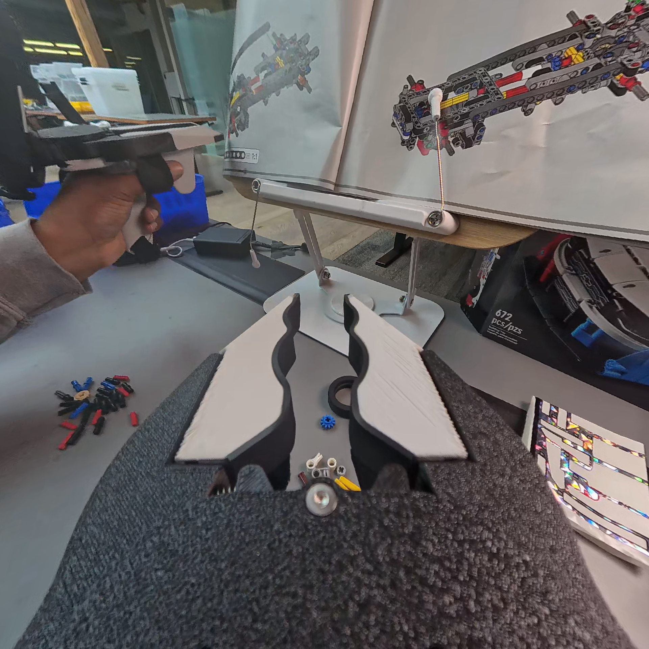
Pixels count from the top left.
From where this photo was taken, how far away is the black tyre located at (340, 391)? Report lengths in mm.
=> 285 mm.
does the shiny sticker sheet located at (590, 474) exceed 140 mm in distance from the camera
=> Yep.
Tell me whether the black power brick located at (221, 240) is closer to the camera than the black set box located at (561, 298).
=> Nope.
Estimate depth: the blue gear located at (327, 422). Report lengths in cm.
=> 25.1 cm.
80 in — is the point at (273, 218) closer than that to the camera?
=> Nope.
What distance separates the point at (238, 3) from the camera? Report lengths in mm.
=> 285 mm.
